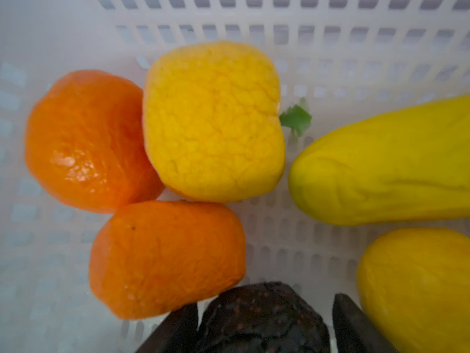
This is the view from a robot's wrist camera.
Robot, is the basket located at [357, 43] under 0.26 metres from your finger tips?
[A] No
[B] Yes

B

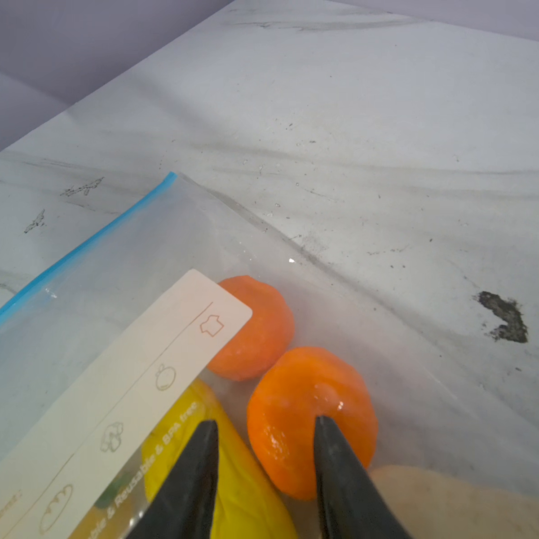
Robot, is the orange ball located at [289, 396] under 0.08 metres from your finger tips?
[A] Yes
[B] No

A

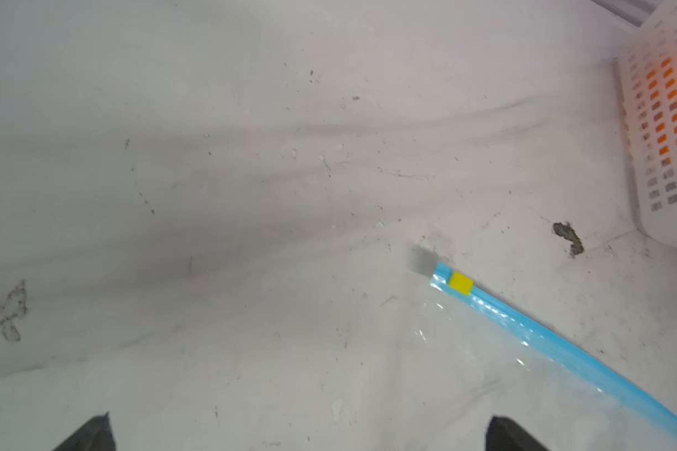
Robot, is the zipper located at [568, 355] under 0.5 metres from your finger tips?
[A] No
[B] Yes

B

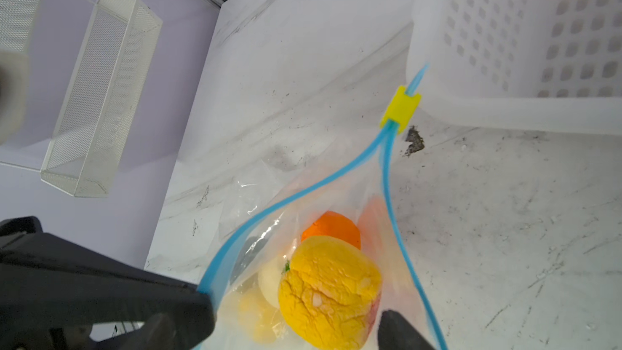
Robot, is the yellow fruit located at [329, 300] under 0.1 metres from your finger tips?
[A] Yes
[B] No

A

